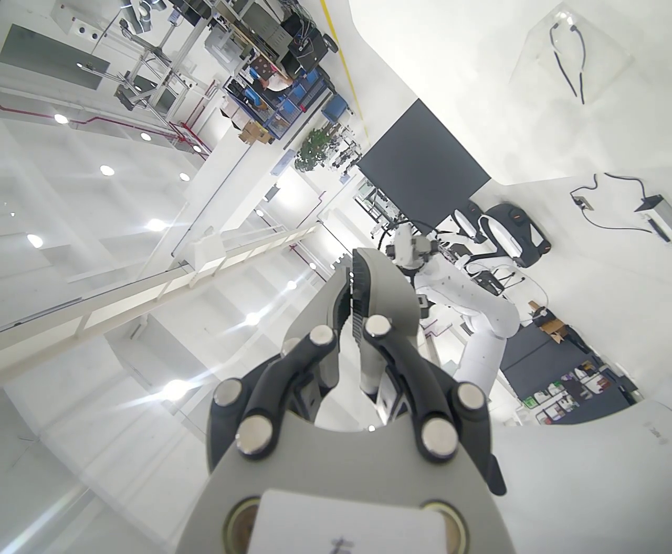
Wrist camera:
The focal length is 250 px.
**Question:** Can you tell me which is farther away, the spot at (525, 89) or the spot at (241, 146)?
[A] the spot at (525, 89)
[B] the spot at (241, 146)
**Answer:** B

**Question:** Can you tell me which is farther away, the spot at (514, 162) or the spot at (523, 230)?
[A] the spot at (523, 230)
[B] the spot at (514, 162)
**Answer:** A

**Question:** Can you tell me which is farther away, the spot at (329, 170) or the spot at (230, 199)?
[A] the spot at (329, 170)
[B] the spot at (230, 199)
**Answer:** A

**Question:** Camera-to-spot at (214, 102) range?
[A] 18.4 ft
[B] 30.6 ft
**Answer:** A

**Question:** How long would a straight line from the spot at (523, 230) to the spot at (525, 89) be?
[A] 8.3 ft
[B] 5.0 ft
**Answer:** A

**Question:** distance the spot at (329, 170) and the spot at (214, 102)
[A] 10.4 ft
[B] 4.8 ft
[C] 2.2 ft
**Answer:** A

